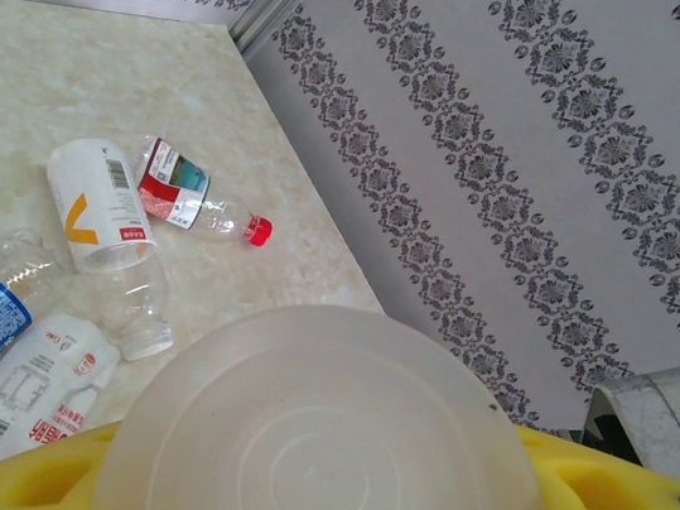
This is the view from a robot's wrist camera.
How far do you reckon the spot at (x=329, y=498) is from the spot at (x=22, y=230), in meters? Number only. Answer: 0.377
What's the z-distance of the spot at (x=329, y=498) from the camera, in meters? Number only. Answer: 0.061
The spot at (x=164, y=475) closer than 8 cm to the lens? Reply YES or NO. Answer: YES.
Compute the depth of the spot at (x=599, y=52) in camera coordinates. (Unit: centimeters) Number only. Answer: 53.9
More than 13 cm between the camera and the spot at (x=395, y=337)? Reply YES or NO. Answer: NO.
